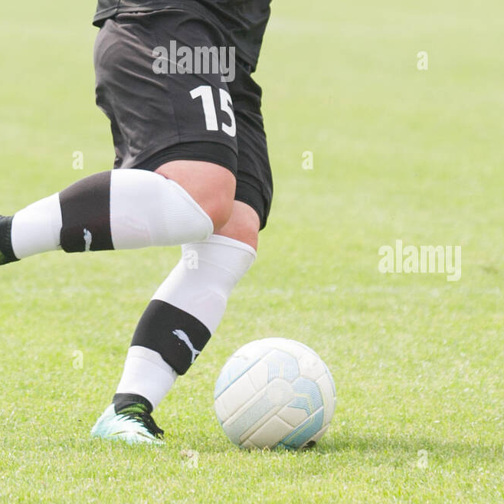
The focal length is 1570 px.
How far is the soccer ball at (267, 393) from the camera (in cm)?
413.3
